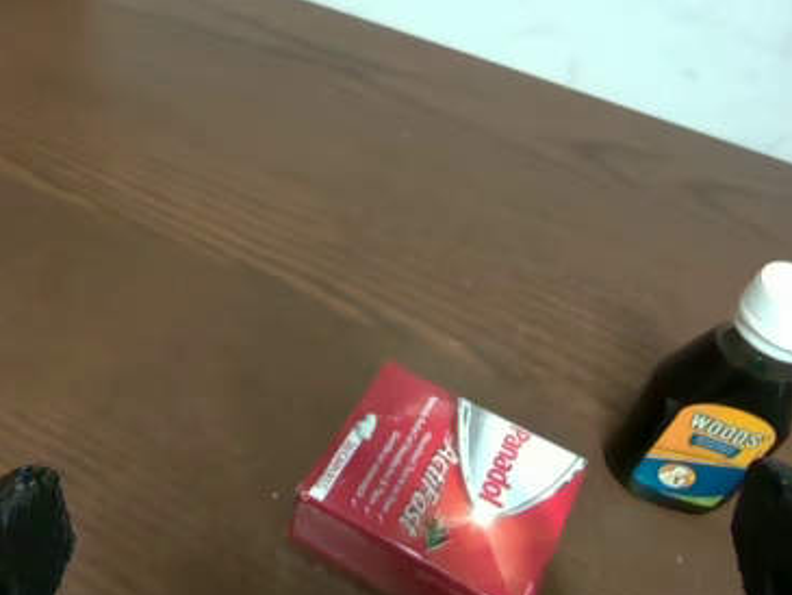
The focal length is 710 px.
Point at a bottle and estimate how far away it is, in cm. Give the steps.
Pixel: (710, 420)
Endpoints: (687, 345), (784, 438)
Span in pixels = √((784 - 687)² + (438 - 345)²) = 134 px
Real span ≈ 4.7 cm
Distance = focal length × real span / span in pixels = 710 × 4.7 / 134 = 24.9 cm
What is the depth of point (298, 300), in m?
0.348
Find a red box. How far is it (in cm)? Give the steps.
Pixel: (435, 496)
Endpoints: (328, 450), (547, 561)
Span in pixels = √((547 - 328)² + (561 - 450)²) = 246 px
Real span ≈ 8.2 cm
Distance = focal length × real span / span in pixels = 710 × 8.2 / 246 = 23.7 cm
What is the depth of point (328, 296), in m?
0.354
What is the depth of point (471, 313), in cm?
36.3
